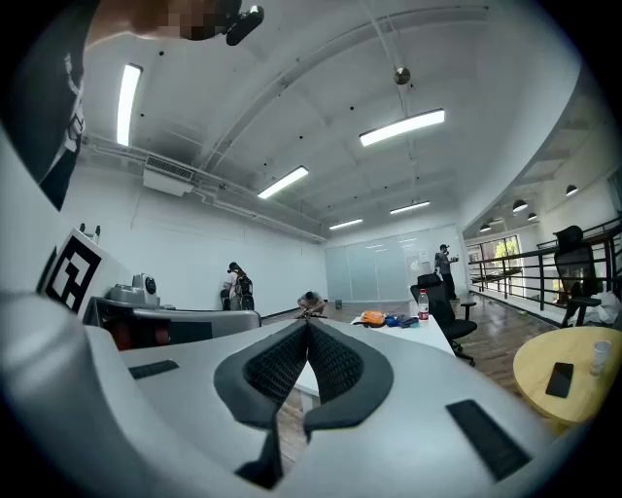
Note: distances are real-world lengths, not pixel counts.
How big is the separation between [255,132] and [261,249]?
299.4 cm

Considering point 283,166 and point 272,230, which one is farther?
point 272,230

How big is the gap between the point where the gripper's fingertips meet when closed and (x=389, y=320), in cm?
106.3

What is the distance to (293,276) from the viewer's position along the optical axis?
4.948 metres

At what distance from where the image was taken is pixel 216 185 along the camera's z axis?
109.12 inches

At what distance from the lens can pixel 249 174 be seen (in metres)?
3.350

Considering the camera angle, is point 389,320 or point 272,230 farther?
point 272,230

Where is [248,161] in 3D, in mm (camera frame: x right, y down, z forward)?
(-1401, -1915, 2946)

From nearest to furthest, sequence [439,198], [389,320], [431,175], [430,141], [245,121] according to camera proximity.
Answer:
[389,320] → [245,121] → [430,141] → [431,175] → [439,198]

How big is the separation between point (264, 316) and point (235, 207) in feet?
9.842

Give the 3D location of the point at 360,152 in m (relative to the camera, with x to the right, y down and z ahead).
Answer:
(1.159, -2.151, 2.945)

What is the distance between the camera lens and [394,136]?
2.424 m

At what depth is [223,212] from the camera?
343.6cm

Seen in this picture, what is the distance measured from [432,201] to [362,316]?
570.9cm

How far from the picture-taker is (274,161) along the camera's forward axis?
309.4 cm

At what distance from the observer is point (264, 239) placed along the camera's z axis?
4372 millimetres

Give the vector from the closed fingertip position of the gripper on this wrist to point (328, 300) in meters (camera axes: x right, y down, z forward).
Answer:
(0.793, 2.281, 5.936)

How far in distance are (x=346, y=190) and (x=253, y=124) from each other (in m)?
3.315

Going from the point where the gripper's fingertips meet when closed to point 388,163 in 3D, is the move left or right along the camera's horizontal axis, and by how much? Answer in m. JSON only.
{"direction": "right", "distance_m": 2.061}

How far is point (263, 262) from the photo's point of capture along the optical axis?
4176 millimetres

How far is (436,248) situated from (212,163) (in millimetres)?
6828

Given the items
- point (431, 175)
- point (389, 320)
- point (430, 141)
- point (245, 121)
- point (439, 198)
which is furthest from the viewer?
point (439, 198)

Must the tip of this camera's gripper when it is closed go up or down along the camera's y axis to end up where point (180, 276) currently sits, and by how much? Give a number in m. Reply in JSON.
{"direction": "down", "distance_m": 0.581}

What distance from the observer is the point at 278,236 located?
483.3 cm

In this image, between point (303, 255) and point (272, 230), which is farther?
point (303, 255)

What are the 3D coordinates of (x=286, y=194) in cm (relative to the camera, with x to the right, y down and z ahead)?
(-74.6, -164.4, 448.8)

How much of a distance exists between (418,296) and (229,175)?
451.9 cm
